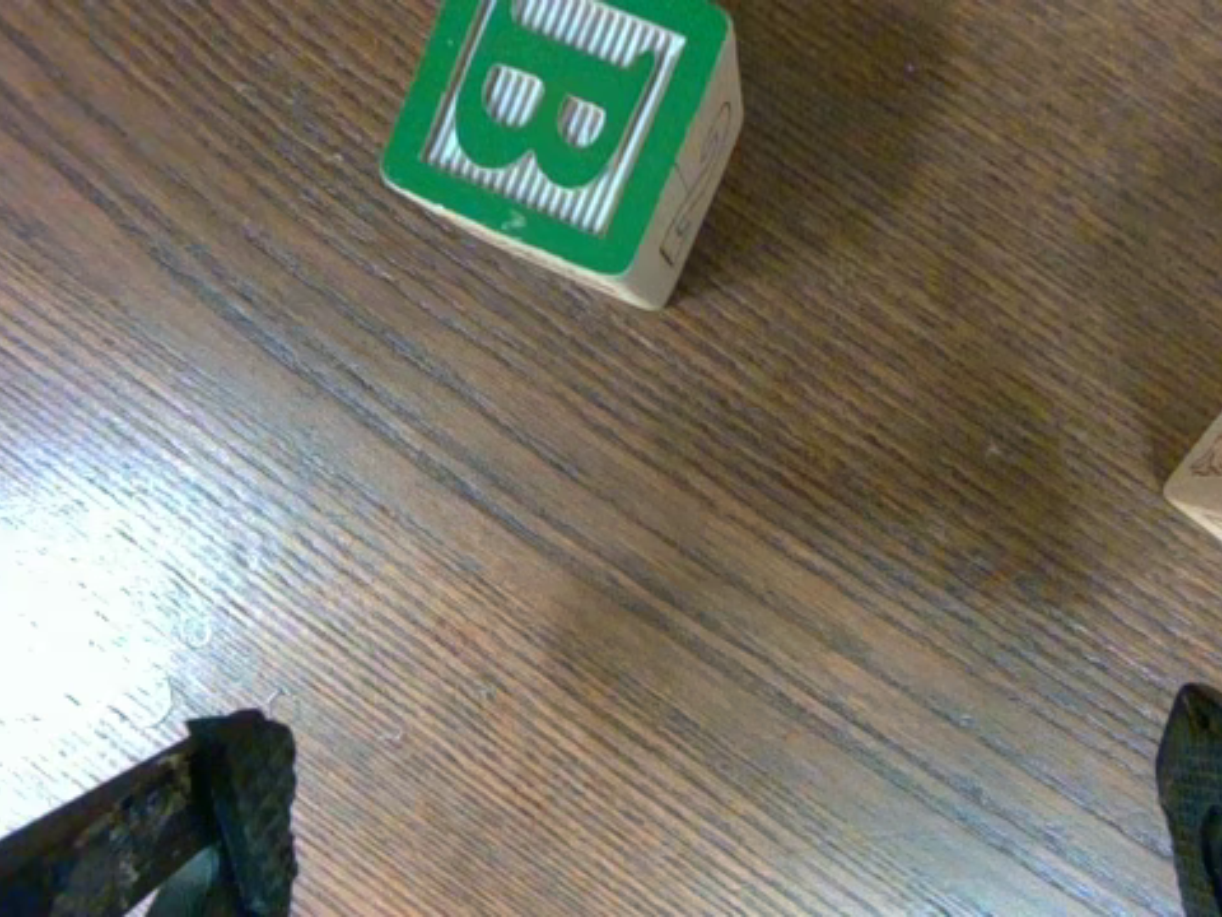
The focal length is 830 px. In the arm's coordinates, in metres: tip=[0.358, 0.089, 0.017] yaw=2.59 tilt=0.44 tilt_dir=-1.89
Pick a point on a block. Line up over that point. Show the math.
Block: pixel (566, 128)
Going straight down, the gripper lands at: (715, 683)
Error right in the image ≈ -0.013 m
Error up in the image ≈ 0.069 m
Image right, in the arm's axes = (cos(yaw), sin(yaw)) = (cos(2.59), sin(2.59)) = (-0.852, 0.524)
Image up, in the arm's axes = (-sin(yaw), cos(yaw)) = (-0.524, -0.852)
Move = error right · image right + error up · image up = -0.013 · (-0.852, 0.524) + 0.069 · (-0.524, -0.852) = (-0.025, -0.066) m
Target = tip + move = (0.358, 0.089) + (-0.025, -0.066) = (0.333, 0.023) m
Length of the move = √((-0.025)² + (-0.066)²) = 0.071 m
Lined up before moving (within 0.02 m)? 0.071 ≥ 0.02, so no
